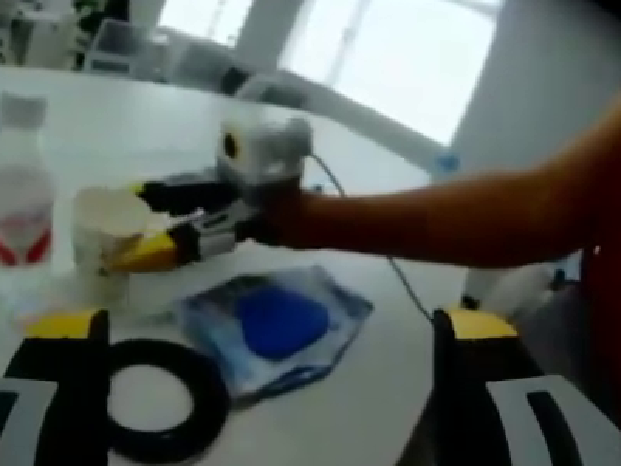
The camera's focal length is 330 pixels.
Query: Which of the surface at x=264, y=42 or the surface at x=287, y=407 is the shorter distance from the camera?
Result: surface at x=287, y=407
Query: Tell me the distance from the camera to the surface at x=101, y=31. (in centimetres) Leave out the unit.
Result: 179.9
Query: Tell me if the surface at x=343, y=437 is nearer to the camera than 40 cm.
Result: Yes
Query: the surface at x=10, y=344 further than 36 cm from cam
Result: No
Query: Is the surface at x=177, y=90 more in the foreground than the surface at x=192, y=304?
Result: No
